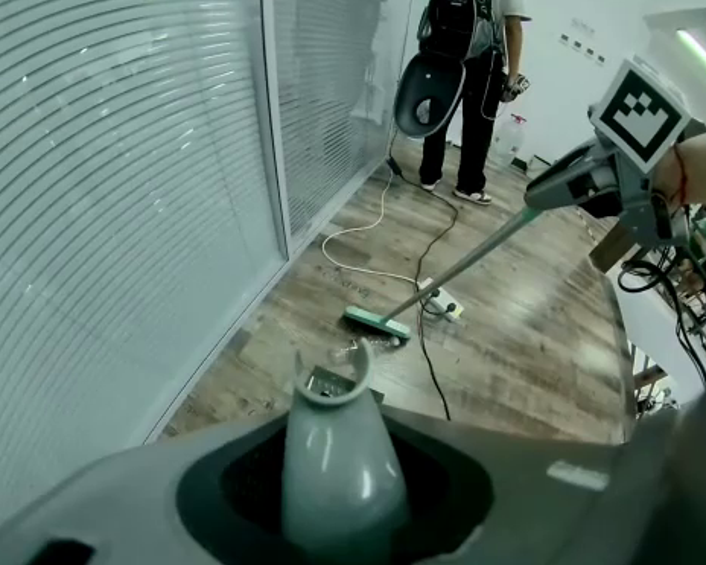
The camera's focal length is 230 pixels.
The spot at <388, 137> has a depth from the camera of 62 inches.
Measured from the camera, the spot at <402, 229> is 47 inches away.
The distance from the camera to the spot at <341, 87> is 29 inches.
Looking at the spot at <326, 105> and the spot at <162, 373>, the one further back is the spot at <326, 105>.
